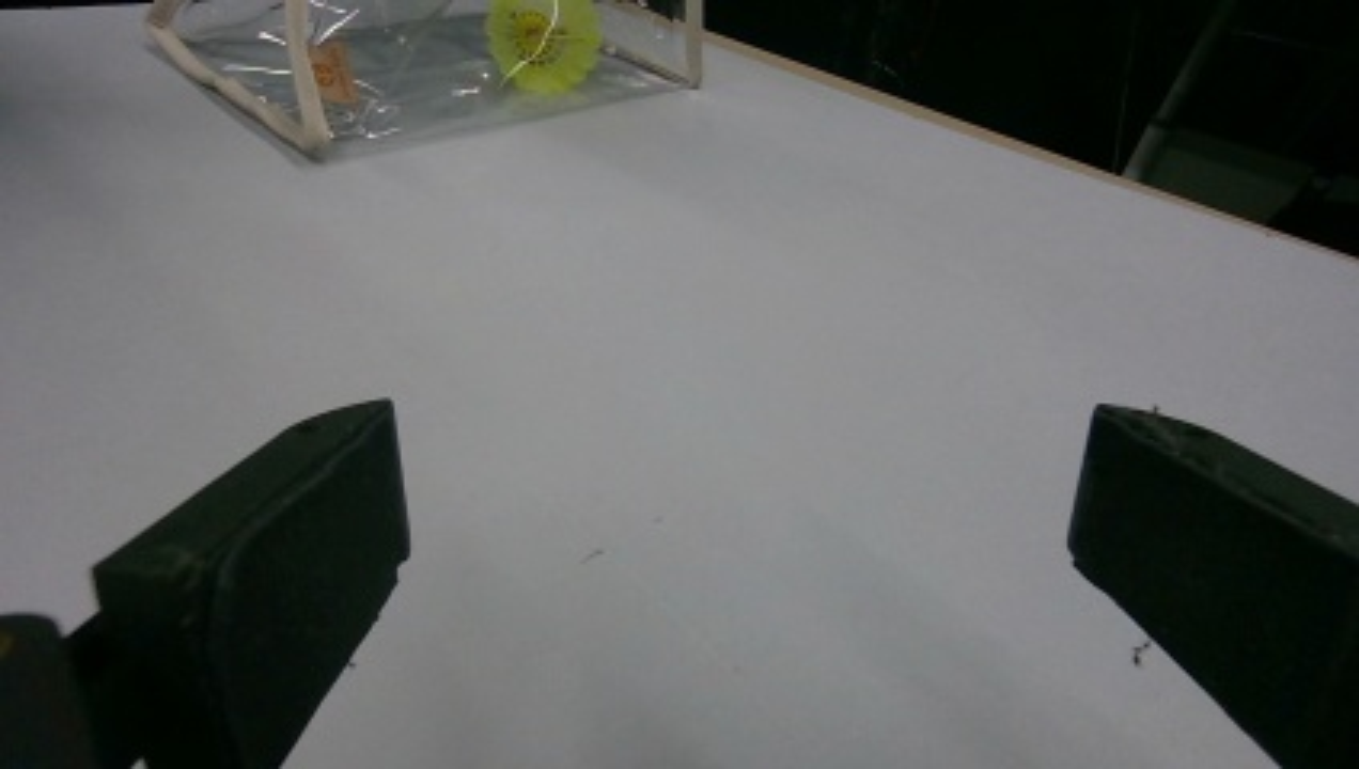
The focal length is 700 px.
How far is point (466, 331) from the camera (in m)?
0.227
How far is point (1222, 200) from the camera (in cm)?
138.1
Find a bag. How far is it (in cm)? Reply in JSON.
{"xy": [347, 72], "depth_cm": 33.2}
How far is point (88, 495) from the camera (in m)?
0.162
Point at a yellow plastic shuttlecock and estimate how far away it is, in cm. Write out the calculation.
Position in the image: (546, 36)
Opposite edges: (491, 46), (597, 46)
Apparent size = 597 - 491 = 106 px
Actual size ~ 6.3 cm
Distance = focal length * actual size / apparent size = 700 * 6.3 / 106 = 41.6 cm
